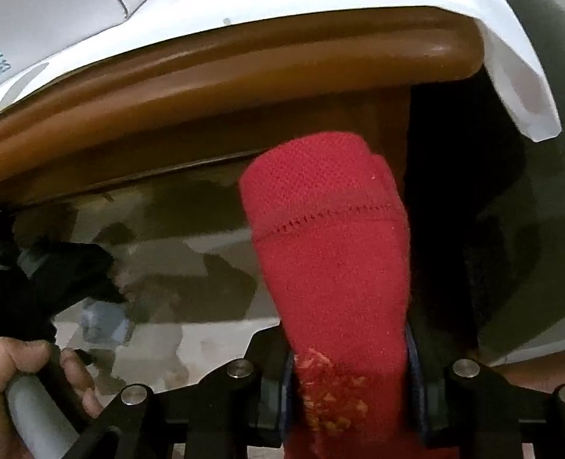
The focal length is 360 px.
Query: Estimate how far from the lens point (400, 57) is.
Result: 9.0 cm
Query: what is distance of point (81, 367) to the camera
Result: 16.7 cm
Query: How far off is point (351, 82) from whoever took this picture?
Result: 9.7 cm
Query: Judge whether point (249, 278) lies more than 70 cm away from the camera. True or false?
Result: false
